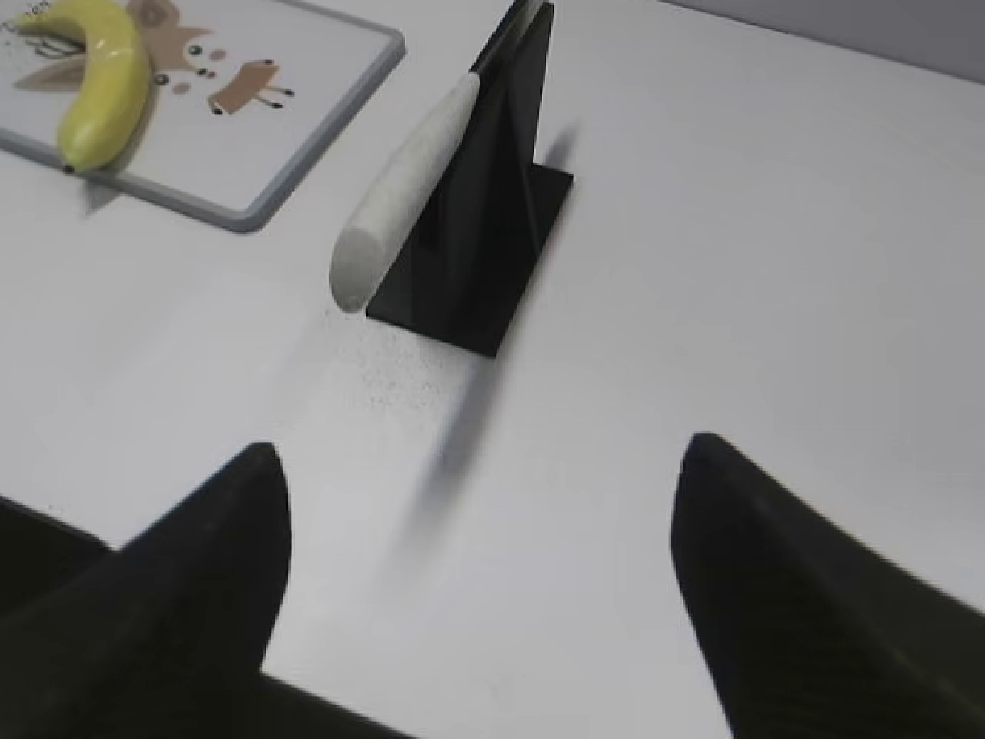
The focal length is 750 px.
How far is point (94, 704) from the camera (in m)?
0.063
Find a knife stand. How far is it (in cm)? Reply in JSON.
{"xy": [476, 216], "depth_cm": 38.9}
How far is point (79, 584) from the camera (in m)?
0.081
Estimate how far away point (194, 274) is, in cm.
43.3
